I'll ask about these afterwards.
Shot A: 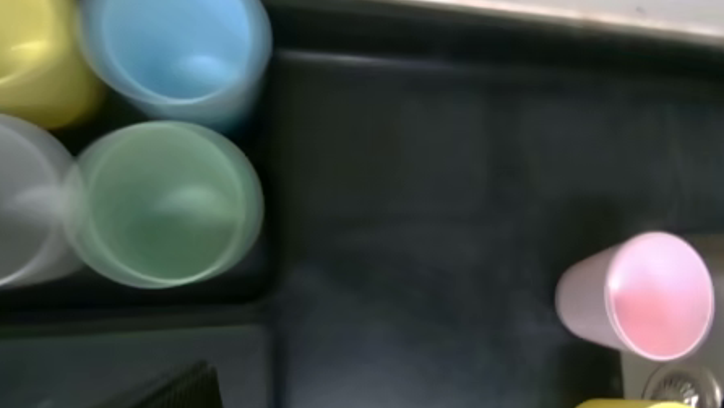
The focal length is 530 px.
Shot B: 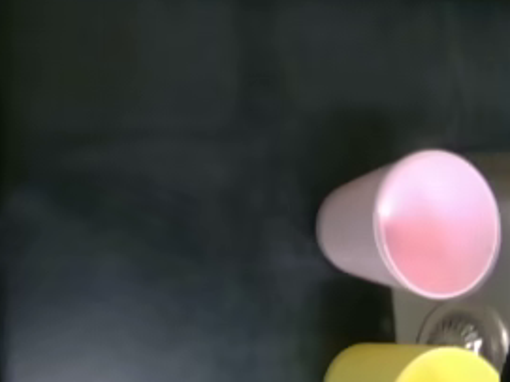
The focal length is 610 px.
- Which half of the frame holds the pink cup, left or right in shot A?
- right
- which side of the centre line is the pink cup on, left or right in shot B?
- right
